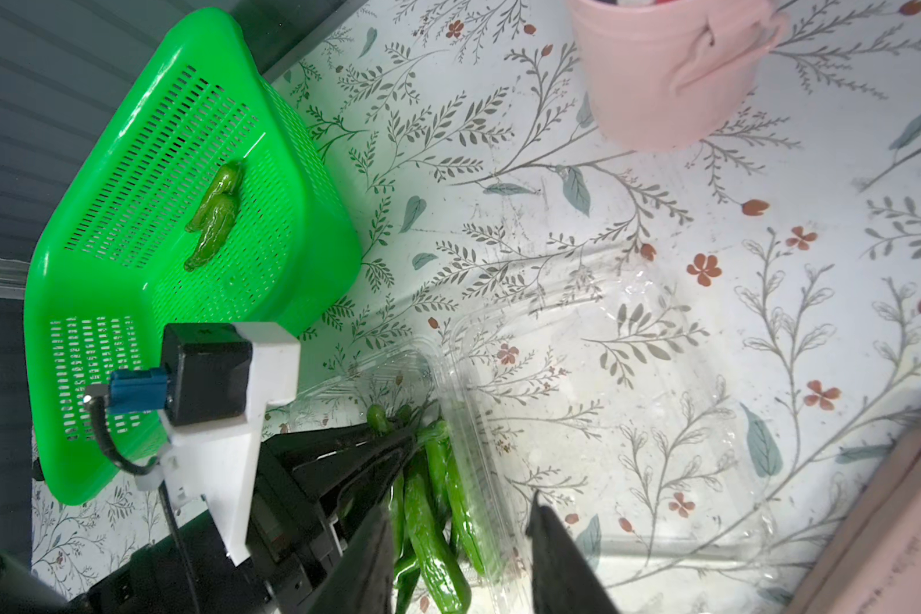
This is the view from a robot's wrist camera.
Seen from the wrist camera, the container at pixel 670,58 sits off the gripper axis vertically, at 10.1 centimetres up.
The Euclidean distance from the gripper fingertips to the green basket at pixel 201,114 is 44.5 centimetres.
Compared with the jaws, the container at pixel 670,58 is off to the right.
